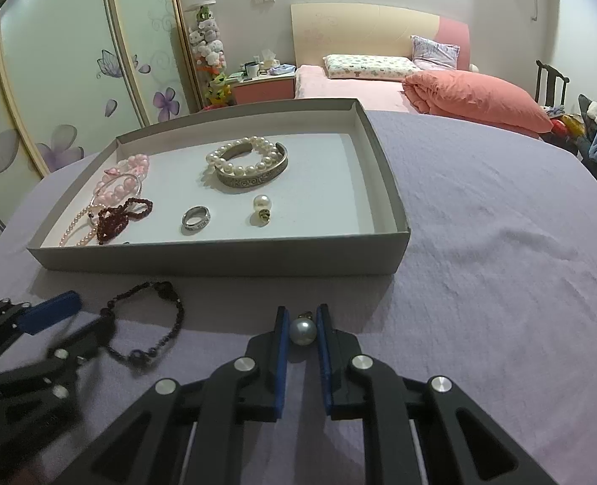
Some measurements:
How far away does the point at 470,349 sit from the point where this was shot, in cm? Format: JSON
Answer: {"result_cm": 10.5}
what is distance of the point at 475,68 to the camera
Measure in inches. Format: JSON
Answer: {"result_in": 57.6}
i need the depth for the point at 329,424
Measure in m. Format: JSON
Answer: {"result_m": 0.093}
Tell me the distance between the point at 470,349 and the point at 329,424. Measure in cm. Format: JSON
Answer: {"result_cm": 8.1}
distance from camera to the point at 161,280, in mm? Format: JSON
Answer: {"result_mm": 151}
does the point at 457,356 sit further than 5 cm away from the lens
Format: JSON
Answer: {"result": true}
